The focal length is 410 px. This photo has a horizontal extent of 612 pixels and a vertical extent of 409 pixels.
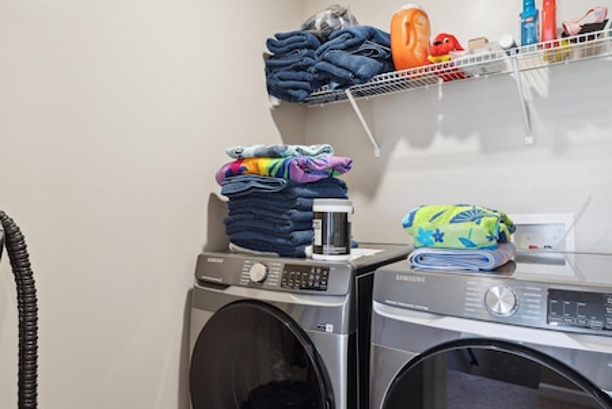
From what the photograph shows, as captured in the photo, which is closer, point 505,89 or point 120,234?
point 120,234

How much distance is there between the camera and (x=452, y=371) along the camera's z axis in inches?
38.2

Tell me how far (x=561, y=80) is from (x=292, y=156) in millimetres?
1041

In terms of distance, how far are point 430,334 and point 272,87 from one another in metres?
1.34

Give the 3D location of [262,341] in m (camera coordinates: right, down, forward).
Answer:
(-0.13, 0.43, 1.31)

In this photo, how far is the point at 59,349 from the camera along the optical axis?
1.19 metres

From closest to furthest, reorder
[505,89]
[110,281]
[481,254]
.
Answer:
[481,254] → [110,281] → [505,89]

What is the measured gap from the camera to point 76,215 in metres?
1.25

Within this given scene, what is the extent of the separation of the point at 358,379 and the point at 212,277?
0.61 m

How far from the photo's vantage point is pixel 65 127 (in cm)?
123

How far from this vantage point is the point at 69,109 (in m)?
1.24

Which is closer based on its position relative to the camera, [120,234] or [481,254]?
[481,254]

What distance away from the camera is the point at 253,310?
132 centimetres

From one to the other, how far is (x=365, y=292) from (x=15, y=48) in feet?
3.85

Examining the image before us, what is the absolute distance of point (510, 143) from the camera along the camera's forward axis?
1.60 metres

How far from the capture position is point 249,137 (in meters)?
1.83

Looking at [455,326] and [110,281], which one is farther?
[110,281]

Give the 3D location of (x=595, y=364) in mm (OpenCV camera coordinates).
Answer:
(580, 321, 799)

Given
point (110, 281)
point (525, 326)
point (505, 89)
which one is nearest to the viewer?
point (525, 326)

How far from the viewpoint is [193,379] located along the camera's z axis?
4.74 feet

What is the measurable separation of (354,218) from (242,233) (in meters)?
0.69

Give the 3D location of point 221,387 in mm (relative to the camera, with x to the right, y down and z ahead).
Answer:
(-278, 613, 1394)

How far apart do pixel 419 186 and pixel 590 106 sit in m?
0.70
